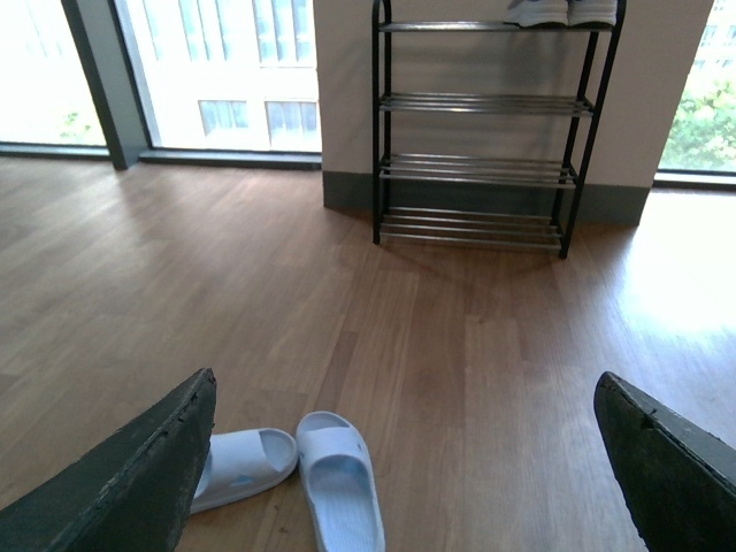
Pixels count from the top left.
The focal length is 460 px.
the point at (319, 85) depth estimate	1.24 metres.
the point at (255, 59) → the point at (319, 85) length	0.54 metres.
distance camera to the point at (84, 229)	1.29 metres.
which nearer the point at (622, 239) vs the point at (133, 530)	The point at (133, 530).
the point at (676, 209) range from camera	1.38 metres.
